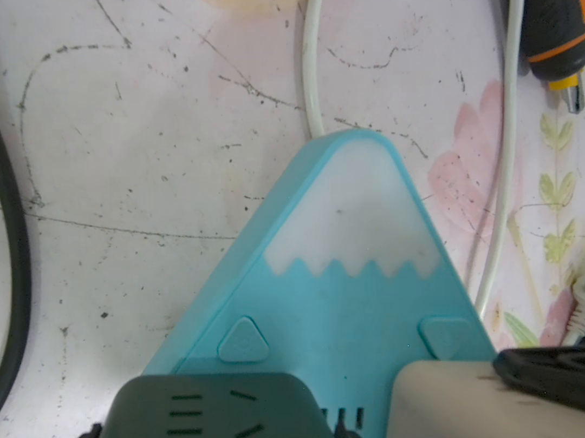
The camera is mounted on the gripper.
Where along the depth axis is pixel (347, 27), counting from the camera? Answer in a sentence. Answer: The depth is 219 millimetres.
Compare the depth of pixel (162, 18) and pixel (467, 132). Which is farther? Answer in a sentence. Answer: That would be pixel (467, 132).
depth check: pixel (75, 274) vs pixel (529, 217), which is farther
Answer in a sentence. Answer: Pixel (529, 217) is farther.
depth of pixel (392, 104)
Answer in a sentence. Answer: The camera is 243 millimetres from pixel (392, 104).
